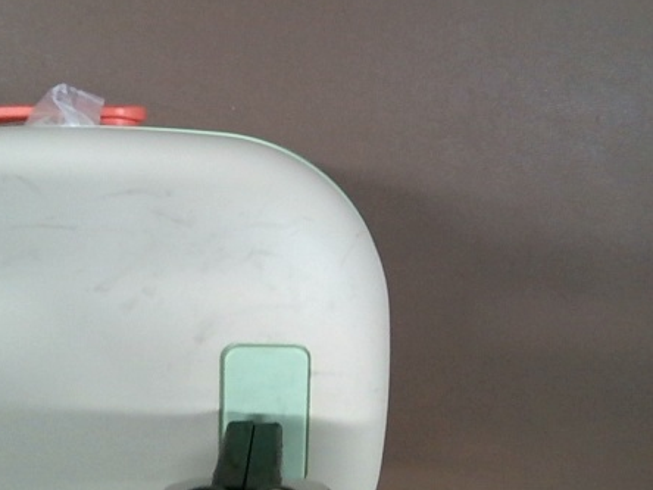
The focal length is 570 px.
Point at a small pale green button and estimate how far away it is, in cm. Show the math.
Pixel: (263, 378)
Edge pixels: (221, 412), (308, 412)
Apparent size = 308 - 221 = 87 px
True size ≈ 2.5 cm
Distance = focal length × true size / apparent size = 570 × 2.5 / 87 = 16.4 cm
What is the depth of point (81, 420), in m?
0.163
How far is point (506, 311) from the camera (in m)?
0.346
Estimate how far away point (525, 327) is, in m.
0.347
